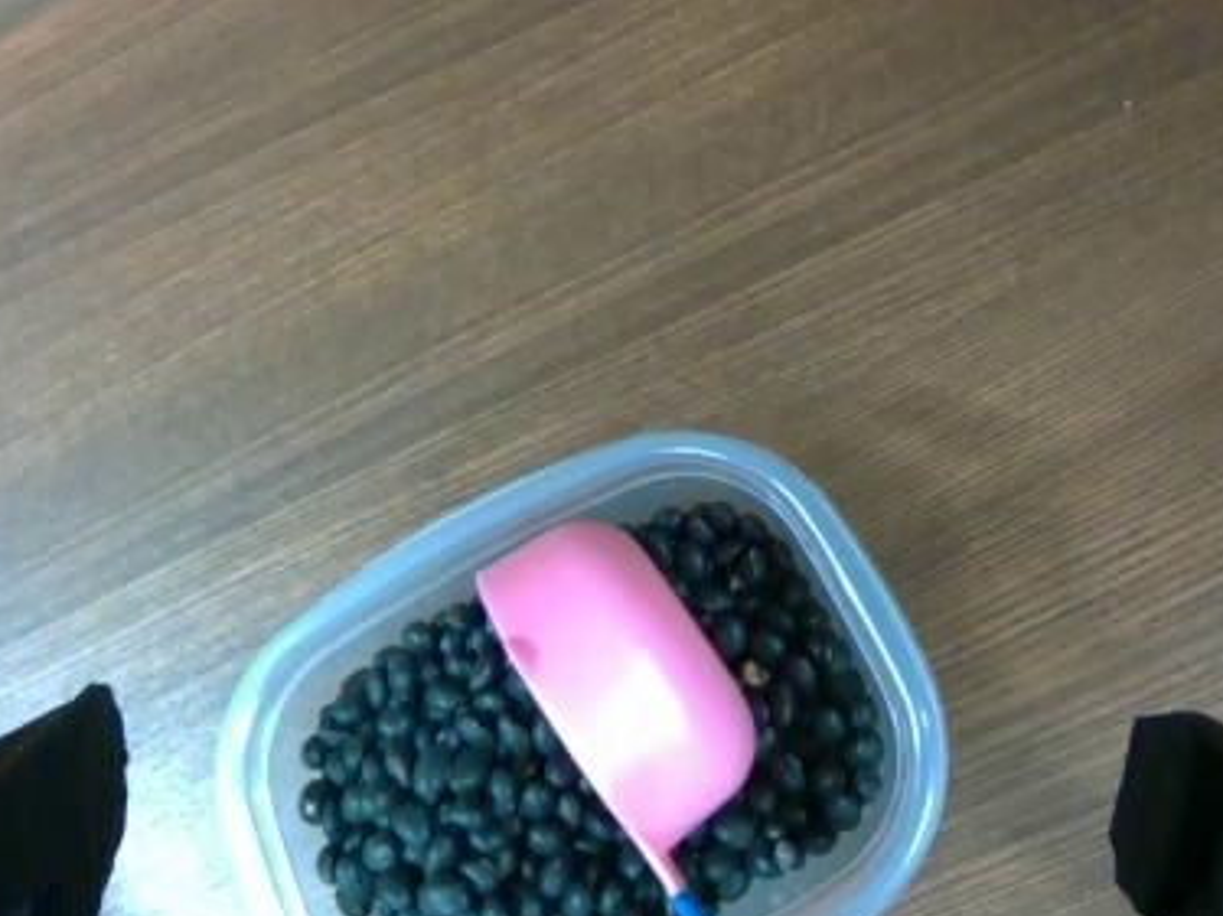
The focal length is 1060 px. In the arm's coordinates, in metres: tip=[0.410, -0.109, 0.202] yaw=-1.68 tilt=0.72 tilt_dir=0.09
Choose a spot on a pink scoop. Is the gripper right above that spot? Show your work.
Pink scoop: pixel (608, 650)
Where the gripper would land: (747, 712)
Offset right in the picture ≈ -0.025 m
Offset up in the picture ≈ 0.012 m
Picture right, in the arm's axes = (cos(yaw), sin(yaw)) = (cos(-1.68), sin(-1.68)) = (-0.109, -0.994)
Picture up, in the arm's axes = (-sin(yaw), cos(yaw)) = (0.994, -0.109)
Move = offset right * picture right + offset up * picture up = -0.025 * (-0.109, -0.994) + 0.012 * (0.994, -0.109) = (0.015, 0.024) m
Target = tip + move = (0.410, -0.109) + (0.015, 0.024) = (0.425, -0.085) m
Distance to move = sqrt(0.015^2 + 0.024^2) = 0.028 m
Lined up (within 0.02 m)? 0.028 >= 0.02, so no
